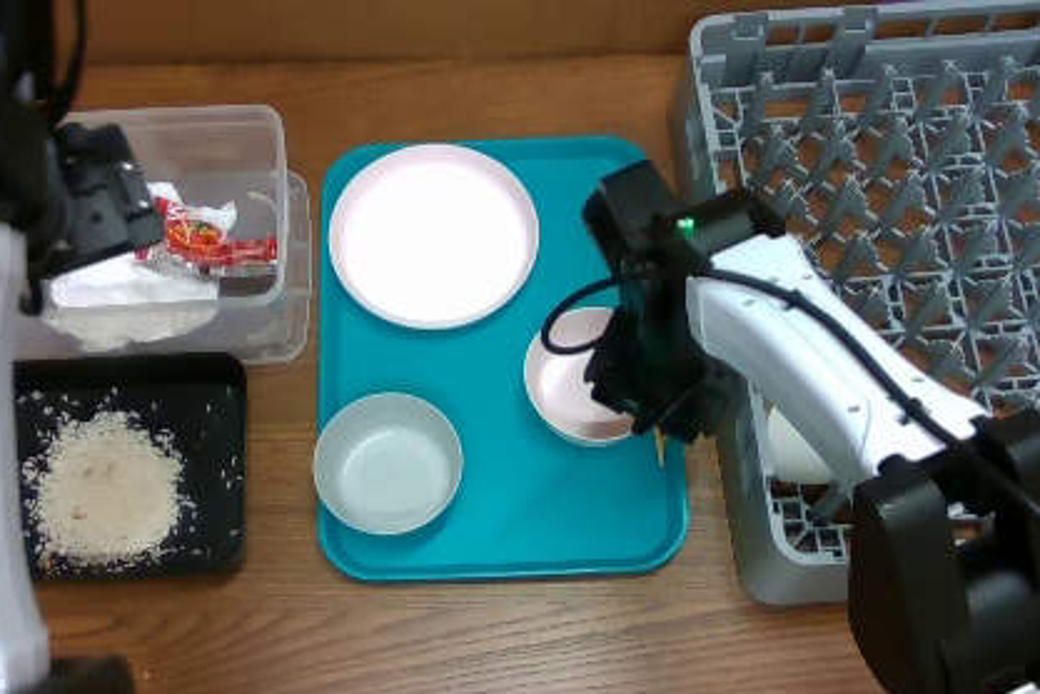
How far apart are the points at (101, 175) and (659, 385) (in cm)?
37.9
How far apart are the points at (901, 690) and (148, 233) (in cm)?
45.0
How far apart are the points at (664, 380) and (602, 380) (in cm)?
5.8
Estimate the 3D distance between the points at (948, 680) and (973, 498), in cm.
8.7
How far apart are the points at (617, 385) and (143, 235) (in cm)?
34.4
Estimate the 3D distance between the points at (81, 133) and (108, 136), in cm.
3.1
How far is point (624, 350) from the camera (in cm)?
81.6
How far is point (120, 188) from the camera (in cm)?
61.3
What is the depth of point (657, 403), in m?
0.800
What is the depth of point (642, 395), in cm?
80.2
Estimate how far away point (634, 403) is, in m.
0.806
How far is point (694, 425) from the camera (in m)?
0.796
